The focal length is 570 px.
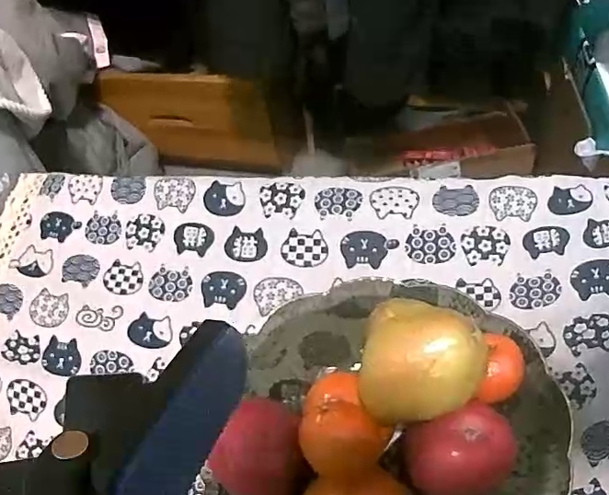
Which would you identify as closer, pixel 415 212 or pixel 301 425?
pixel 301 425

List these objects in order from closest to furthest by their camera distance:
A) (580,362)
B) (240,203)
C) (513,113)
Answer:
(580,362) < (240,203) < (513,113)

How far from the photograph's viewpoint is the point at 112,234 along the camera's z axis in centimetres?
51.9

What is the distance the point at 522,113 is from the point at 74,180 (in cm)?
67.3

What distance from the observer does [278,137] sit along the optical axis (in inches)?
37.39

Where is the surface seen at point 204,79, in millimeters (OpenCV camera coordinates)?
(-168, -258, 869)

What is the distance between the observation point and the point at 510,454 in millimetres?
313

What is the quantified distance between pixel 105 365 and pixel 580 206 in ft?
1.390

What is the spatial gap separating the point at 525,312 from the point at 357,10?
0.369 m

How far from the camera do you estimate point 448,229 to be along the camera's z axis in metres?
0.460

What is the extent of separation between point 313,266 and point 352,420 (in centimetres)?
18.6

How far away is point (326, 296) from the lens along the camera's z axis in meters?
0.444

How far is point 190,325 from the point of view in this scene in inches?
18.37

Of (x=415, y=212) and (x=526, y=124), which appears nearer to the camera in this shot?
(x=415, y=212)

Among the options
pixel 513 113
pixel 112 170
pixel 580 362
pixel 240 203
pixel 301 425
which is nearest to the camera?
pixel 301 425

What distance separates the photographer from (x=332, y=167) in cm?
100.2

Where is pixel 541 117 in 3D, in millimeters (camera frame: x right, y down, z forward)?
(350, -193, 771)

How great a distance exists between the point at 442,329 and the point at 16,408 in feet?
1.199

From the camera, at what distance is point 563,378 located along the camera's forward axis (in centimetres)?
36.8

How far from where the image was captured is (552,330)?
392mm

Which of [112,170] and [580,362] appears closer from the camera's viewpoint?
[580,362]

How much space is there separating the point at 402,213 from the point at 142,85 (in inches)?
24.56

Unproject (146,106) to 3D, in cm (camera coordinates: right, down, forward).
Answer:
(-28.6, -23.1, 94.5)
